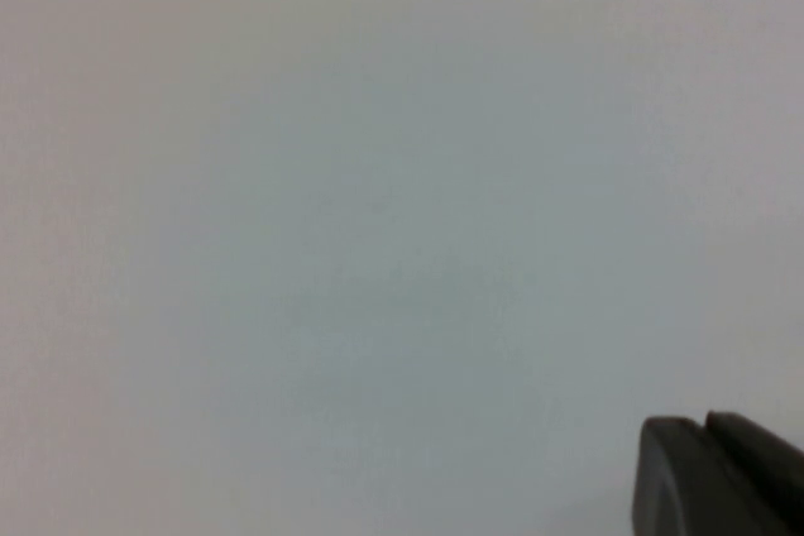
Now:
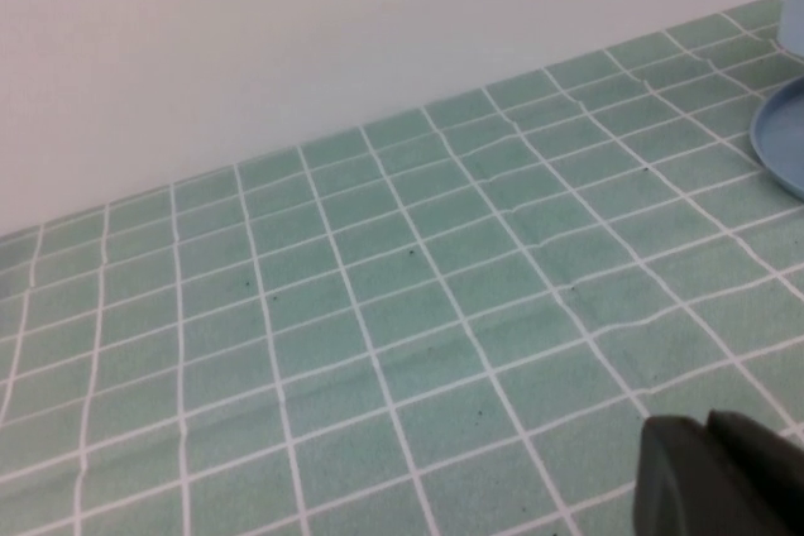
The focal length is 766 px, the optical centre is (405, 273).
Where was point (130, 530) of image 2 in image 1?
out of view
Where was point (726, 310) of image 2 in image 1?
out of view
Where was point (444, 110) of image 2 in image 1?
out of view
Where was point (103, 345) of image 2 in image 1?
out of view
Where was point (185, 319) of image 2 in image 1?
out of view
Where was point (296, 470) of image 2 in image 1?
out of view
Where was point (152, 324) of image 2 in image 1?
out of view
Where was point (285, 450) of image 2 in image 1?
out of view
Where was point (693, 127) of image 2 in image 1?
out of view
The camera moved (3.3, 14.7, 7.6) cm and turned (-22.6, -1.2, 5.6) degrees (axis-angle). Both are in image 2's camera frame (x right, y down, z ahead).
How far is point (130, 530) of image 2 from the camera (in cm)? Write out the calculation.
Same point in image 1: out of view, so can't triangulate
Estimated depth ≈ 31.3 cm
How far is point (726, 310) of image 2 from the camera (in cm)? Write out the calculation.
Same point in image 1: out of view, so can't triangulate
Estimated depth ≈ 33.5 cm
